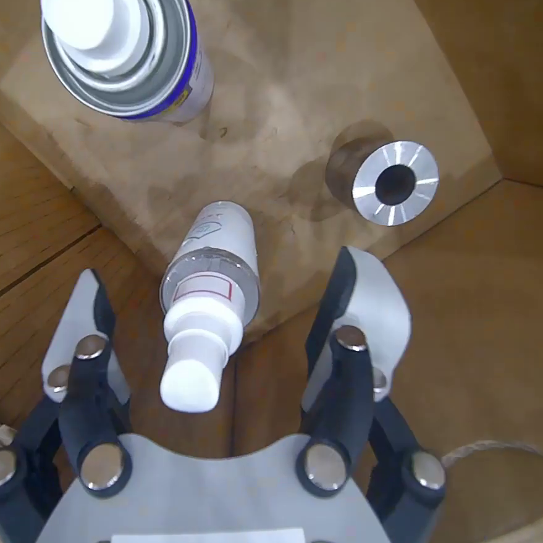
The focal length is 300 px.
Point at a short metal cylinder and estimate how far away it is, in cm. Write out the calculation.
Position in the image: (383, 180)
Endpoints: (379, 223), (384, 140)
Apparent size = sqrt((384 - 379)^2 + (223 - 140)^2) = 83 px
Physical size: about 4.2 cm
Depth = focal length * physical size / apparent size = 300 * 4.2 / 83 = 15.2 cm
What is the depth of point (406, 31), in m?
0.154
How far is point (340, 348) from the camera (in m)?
0.078
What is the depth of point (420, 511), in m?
0.061
